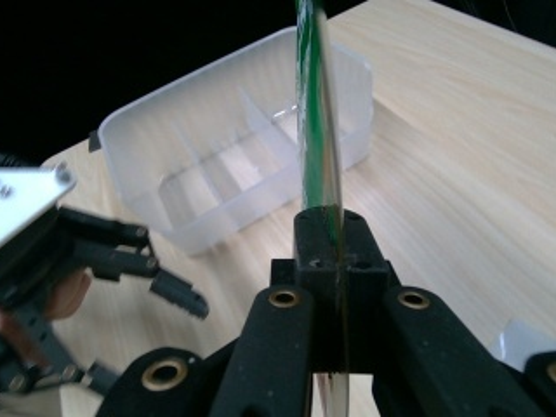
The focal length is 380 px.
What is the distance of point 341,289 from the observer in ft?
0.247

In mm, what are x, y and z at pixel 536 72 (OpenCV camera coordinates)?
(286, -151, 407)

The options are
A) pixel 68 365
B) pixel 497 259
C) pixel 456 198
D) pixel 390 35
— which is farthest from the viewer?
pixel 390 35

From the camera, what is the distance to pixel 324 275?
76 millimetres

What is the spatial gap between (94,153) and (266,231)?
28.6 cm

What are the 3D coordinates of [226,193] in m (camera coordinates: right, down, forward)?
(-0.053, -0.016, 0.398)

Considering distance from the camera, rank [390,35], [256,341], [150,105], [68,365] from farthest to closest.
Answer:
1. [390,35]
2. [150,105]
3. [68,365]
4. [256,341]

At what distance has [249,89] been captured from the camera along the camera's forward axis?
0.418m

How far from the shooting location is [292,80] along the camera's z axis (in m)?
0.438

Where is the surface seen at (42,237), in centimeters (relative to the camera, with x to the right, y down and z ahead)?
(-13.5, 1.6, 22.0)

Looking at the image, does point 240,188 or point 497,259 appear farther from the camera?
point 240,188

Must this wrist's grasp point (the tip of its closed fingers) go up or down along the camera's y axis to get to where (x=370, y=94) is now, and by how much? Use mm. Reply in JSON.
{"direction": "up", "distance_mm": 110}

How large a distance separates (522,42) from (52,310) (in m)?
0.549

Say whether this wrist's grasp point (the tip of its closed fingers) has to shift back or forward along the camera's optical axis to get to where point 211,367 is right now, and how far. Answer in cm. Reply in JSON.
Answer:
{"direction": "back", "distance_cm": 5.2}

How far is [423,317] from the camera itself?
0.064m

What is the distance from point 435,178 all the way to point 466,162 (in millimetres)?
34

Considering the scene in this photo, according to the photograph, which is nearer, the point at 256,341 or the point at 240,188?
the point at 256,341

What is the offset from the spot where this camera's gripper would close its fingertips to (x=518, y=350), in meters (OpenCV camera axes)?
(0.148, 0.088, 0.133)

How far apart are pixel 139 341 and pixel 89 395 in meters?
0.051

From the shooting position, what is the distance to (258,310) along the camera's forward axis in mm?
67

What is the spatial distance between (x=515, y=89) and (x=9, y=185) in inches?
17.88

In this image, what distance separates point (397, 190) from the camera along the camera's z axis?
35.0 centimetres

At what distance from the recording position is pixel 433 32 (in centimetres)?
50.2

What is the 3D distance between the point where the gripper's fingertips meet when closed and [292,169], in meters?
0.222

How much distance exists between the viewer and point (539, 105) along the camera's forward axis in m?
0.375

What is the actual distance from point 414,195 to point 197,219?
194 mm

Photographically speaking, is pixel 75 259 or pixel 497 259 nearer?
pixel 75 259
